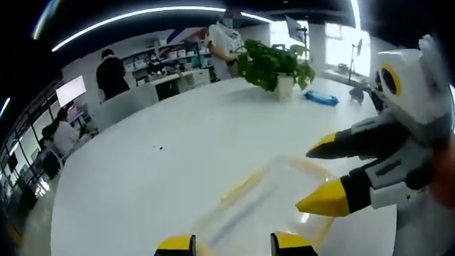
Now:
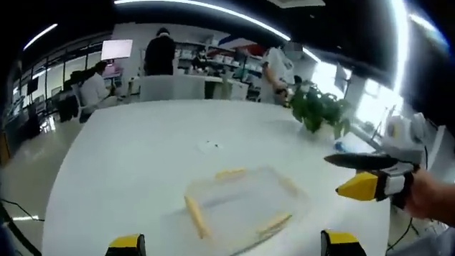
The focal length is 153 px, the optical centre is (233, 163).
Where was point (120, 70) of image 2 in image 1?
[82, 108]
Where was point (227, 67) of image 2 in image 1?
[183, 60]
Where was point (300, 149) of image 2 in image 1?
[259, 115]
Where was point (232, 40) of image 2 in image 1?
[178, 34]
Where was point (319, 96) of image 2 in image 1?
[264, 51]
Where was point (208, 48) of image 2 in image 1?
[158, 50]
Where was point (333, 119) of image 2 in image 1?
[290, 70]
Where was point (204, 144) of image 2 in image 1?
[150, 151]
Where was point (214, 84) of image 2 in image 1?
[176, 81]
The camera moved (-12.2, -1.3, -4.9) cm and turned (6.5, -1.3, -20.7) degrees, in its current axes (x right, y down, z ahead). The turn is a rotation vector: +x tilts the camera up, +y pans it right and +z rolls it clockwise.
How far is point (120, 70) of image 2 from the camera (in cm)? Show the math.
Same point in image 1: (82, 108)
Lens distortion: too large to triangulate
Estimated depth ≈ 237.9 cm
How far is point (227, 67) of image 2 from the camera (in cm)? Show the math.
Same point in image 1: (183, 60)
Lens distortion: too large to triangulate
Estimated depth ≈ 444.0 cm
